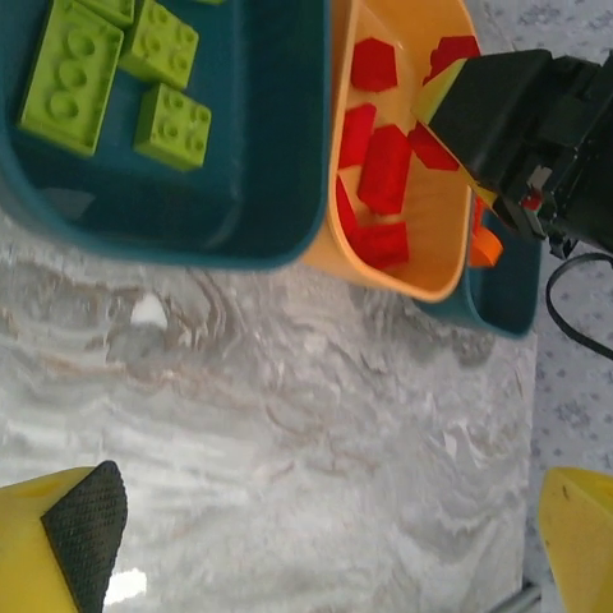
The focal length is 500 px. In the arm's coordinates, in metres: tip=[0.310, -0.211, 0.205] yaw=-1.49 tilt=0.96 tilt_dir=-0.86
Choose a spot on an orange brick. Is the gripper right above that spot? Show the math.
Orange brick: pixel (483, 248)
Spot straight below the gripper: (3, 402)
Error right in the picture ~ 0.408 m
Error up in the picture ~ 0.115 m
Picture right, in the arm's axes = (cos(yaw), sin(yaw)) = (cos(-1.49), sin(-1.49)) = (0.081, -0.997)
Picture up, in the arm's axes = (-sin(yaw), cos(yaw)) = (0.997, 0.081)
Move = error right * picture right + error up * picture up = 0.408 * (0.081, -0.997) + 0.115 * (0.997, 0.081) = (0.148, -0.397) m
Target = tip + move = (0.310, -0.211) + (0.148, -0.397) = (0.458, -0.608) m
Length of the move = sqrt(0.148**2 + (-0.397)**2) = 0.424 m
Lined up (within 0.02 m)? 0.424 >= 0.02, so no
